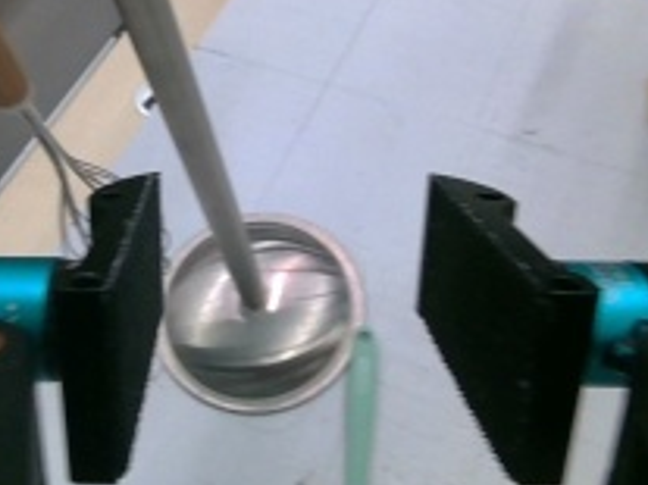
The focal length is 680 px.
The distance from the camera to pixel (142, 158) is 54.3 cm.
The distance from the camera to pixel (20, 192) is 55.3 cm.
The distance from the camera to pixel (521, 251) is 8.7 cm.
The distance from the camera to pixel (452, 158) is 52.8 cm.
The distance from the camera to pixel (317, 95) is 56.3 cm.
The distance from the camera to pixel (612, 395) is 44.2 cm.
